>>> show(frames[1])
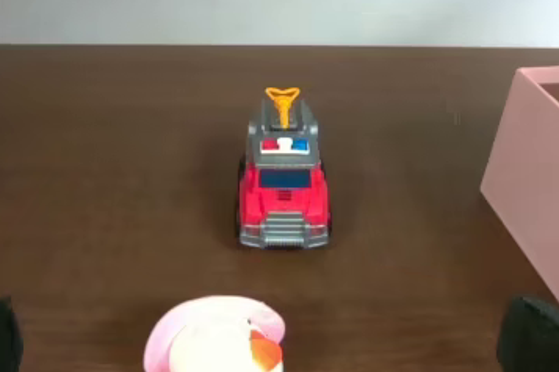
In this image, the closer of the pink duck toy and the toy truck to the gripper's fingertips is the pink duck toy.
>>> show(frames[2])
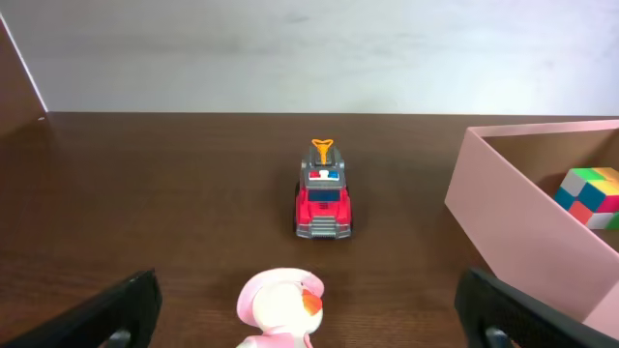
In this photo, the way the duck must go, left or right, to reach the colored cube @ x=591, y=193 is right.
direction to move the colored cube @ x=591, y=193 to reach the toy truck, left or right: left
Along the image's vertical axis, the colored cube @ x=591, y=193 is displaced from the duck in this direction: up.
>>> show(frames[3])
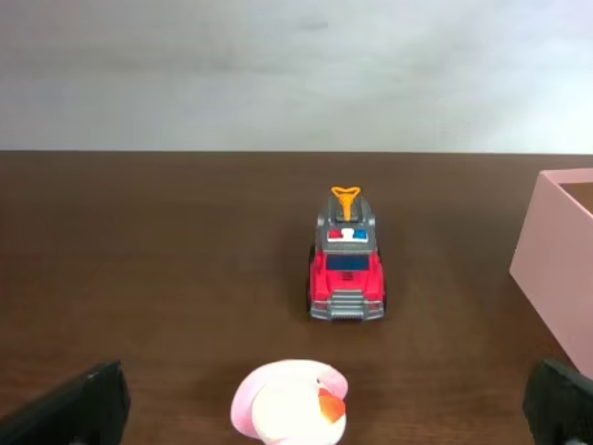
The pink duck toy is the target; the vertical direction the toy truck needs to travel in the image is down.
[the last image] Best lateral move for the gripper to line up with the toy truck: right.
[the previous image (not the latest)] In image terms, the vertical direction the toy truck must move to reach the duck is down.
